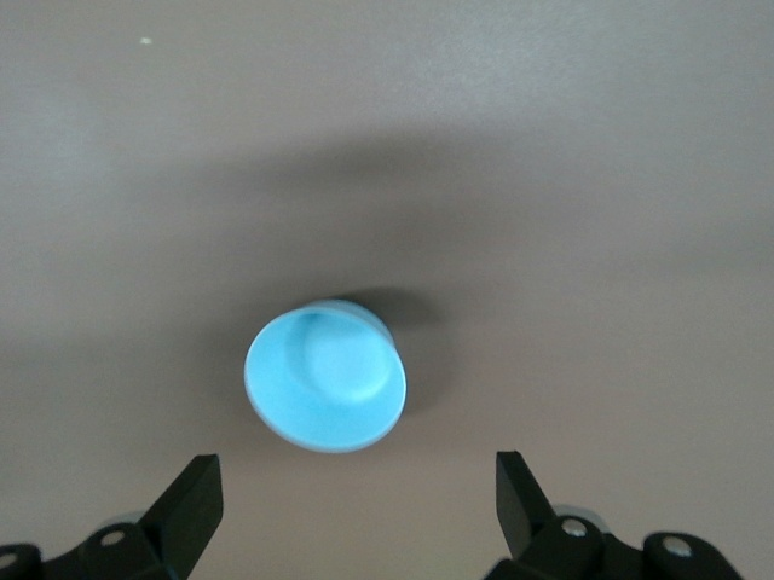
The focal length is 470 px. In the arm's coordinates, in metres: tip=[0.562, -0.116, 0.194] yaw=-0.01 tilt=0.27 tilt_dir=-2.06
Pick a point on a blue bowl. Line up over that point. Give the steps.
Blue bowl: pixel (325, 377)
Where the gripper would land: (407, 274)
Gap right in the picture ≈ -0.070 m
Gap up in the picture ≈ -0.093 m
Picture right, in the arm's axes = (cos(yaw), sin(yaw)) = (cos(-0.01), sin(-0.01)) = (1.000, -0.010)
Picture up, in the arm's axes = (-sin(yaw), cos(yaw)) = (0.010, 1.000)
Move = gap right × picture right + gap up × picture up = -0.070 × (1.000, -0.010) + (-0.093) × (0.010, 1.000) = (-0.071, -0.092) m
New position = tip + move = (0.562, -0.116) + (-0.071, -0.092) = (0.491, -0.208) m
Distance to move = √((-0.071)² + (-0.092)²) = 0.116 m
Lined up to begin with (within 0.02 m)? 0.116 ≥ 0.02, so no
